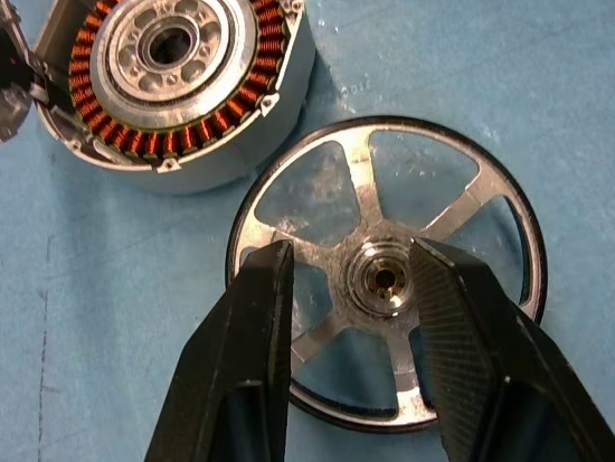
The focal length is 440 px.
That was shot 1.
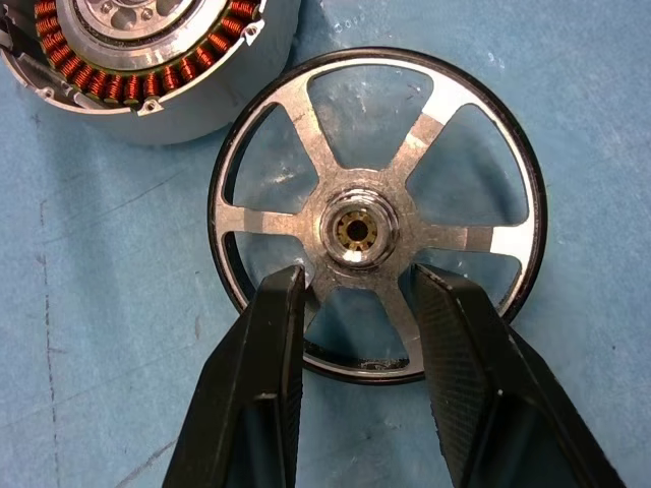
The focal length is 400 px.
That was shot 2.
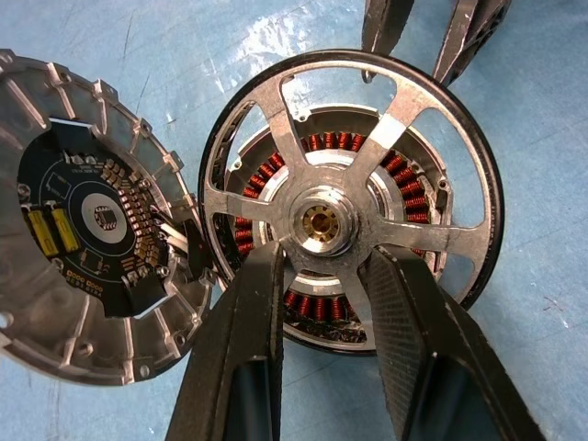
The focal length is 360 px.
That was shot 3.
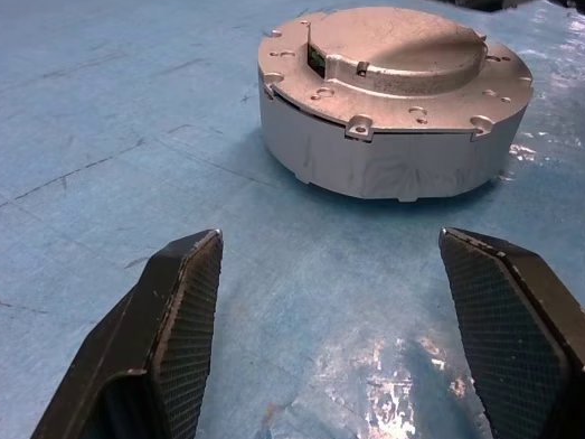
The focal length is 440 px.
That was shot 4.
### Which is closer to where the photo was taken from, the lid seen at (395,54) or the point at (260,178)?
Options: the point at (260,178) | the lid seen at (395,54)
the lid seen at (395,54)

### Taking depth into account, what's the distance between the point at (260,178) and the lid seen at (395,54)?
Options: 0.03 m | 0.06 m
0.06 m

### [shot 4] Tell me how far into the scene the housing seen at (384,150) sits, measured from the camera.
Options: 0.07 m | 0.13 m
0.13 m

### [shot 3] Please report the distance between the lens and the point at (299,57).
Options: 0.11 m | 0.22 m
0.11 m

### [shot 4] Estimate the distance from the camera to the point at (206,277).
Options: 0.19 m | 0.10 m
0.10 m

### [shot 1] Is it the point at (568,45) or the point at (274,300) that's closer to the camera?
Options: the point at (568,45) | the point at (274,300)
the point at (274,300)

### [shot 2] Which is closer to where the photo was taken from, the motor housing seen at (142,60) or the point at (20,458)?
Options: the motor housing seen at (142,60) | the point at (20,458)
the motor housing seen at (142,60)

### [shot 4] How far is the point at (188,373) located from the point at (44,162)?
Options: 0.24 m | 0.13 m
0.13 m

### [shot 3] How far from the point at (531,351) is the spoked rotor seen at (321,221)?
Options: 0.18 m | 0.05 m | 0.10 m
0.10 m

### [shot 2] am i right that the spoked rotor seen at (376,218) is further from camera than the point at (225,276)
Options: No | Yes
No

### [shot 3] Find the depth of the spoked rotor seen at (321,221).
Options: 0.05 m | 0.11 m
0.11 m

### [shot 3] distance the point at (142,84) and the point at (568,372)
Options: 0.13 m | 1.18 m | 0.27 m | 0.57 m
0.27 m

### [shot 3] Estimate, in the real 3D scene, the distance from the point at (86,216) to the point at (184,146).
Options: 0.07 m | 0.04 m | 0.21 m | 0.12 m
0.12 m

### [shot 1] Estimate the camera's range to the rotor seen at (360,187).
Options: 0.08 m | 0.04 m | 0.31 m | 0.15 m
0.15 m

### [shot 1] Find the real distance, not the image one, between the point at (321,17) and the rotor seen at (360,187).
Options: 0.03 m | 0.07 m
0.07 m

